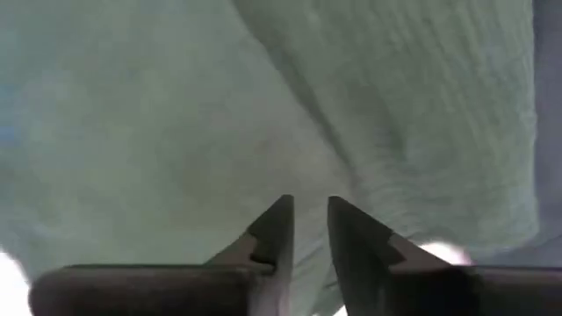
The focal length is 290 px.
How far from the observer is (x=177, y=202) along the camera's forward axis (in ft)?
0.525

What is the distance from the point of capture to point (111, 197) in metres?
0.158

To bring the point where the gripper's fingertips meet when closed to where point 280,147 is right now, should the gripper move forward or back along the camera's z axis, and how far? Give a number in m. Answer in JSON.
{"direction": "forward", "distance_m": 0.051}

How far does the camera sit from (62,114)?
149 millimetres

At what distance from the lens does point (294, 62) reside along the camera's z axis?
6.09 inches

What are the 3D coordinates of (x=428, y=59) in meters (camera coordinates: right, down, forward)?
(0.080, -0.054, 0.153)

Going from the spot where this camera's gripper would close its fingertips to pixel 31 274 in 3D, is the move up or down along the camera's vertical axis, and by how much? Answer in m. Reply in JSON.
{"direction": "down", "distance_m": 0.049}

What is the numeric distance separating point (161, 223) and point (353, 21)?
0.505 ft

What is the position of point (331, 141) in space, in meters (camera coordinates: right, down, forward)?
(0.029, -0.010, 0.165)

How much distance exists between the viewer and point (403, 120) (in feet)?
0.534

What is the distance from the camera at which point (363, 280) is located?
0.065m

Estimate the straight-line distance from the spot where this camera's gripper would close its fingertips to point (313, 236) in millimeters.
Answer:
68

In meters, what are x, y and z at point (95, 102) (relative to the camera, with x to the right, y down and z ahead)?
(-0.099, -0.030, 0.148)

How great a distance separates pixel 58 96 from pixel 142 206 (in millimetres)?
72

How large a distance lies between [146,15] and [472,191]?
0.687 ft

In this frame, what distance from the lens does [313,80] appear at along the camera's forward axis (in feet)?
0.516

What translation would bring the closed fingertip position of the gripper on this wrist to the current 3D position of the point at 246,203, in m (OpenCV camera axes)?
(-0.031, 0.007, 0.054)

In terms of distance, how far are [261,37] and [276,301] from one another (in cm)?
13.7

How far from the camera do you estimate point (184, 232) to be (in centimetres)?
16.4

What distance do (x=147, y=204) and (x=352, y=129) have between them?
0.409 feet

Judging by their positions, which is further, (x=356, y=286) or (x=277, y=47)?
(x=277, y=47)

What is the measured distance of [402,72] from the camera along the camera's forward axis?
15.5cm

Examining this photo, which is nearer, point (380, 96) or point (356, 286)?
point (356, 286)

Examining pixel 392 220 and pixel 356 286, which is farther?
pixel 392 220

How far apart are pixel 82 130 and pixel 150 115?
37 millimetres
